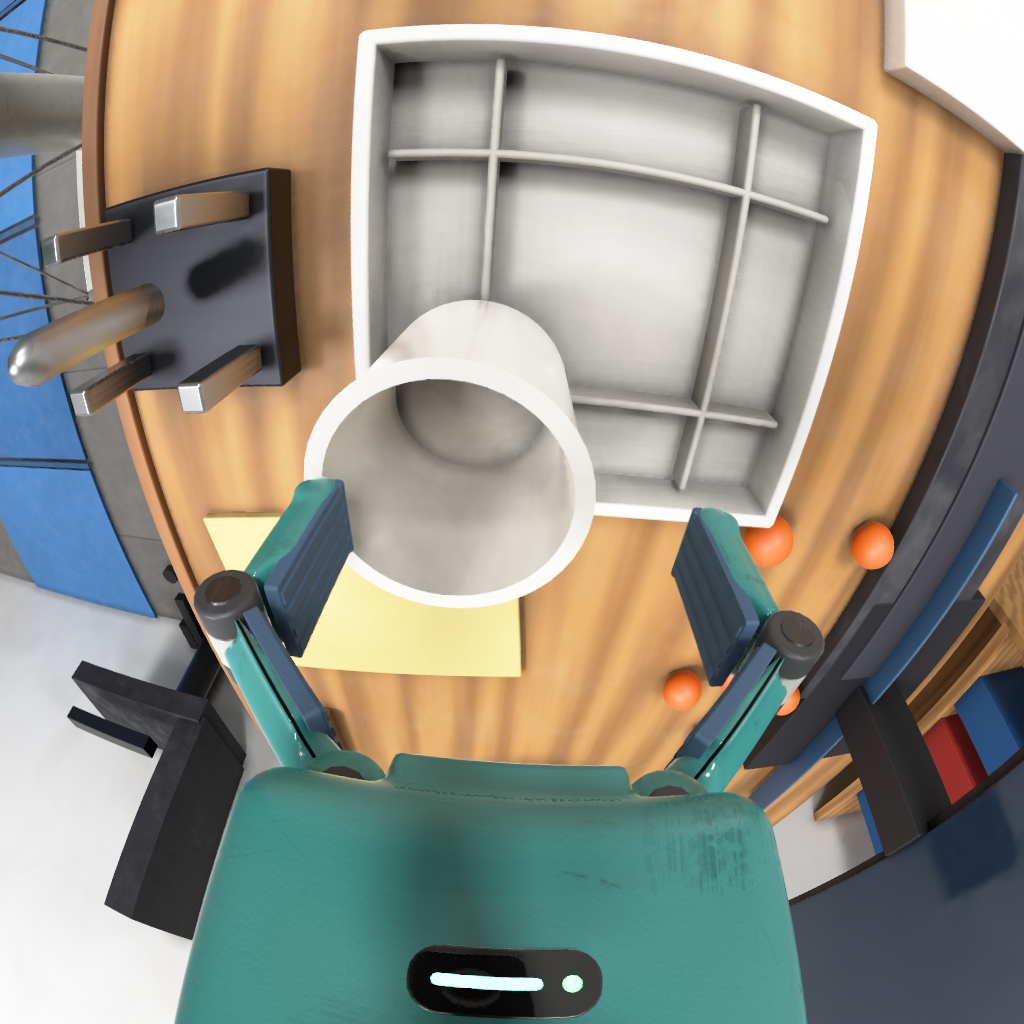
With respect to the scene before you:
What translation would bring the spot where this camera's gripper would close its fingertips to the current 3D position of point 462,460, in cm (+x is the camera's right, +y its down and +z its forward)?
(-2.5, -2.9, 9.5)

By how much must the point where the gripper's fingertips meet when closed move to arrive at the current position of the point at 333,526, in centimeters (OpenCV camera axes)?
(-4.8, 0.0, -1.3)

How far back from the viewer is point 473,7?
136 millimetres

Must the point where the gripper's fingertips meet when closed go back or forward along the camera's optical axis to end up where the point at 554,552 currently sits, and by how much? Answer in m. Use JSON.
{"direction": "forward", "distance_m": 0.020}

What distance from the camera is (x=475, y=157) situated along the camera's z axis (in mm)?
164

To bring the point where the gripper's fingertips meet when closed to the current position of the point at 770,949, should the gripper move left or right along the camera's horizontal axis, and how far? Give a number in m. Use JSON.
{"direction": "right", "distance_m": 0.027}

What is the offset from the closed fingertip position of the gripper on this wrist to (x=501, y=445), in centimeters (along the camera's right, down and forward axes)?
(-0.6, -3.5, 9.0)

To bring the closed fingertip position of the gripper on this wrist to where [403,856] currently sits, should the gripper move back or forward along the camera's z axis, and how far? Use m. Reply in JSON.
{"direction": "back", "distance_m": 0.094}

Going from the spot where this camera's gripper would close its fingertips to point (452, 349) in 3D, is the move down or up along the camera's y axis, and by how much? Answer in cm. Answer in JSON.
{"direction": "up", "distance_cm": 5.0}

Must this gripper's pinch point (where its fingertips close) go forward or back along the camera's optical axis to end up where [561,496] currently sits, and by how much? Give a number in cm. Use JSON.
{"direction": "forward", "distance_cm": 3.0}

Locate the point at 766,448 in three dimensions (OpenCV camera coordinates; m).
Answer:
(0.142, -0.035, 0.245)

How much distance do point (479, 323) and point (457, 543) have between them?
0.083m

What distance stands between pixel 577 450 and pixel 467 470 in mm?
104

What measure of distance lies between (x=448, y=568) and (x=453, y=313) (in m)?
0.097

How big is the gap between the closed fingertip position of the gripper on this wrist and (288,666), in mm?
75

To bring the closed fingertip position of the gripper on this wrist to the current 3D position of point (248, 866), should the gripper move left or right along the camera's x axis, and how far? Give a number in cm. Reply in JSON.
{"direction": "left", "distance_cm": 3.0}

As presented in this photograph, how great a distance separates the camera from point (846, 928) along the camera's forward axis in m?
0.276

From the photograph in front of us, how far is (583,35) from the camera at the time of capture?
12.0cm

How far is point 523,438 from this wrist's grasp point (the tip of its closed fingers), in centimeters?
9.6

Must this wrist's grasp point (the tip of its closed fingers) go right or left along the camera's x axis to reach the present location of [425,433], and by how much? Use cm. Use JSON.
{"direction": "left", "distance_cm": 4.2}
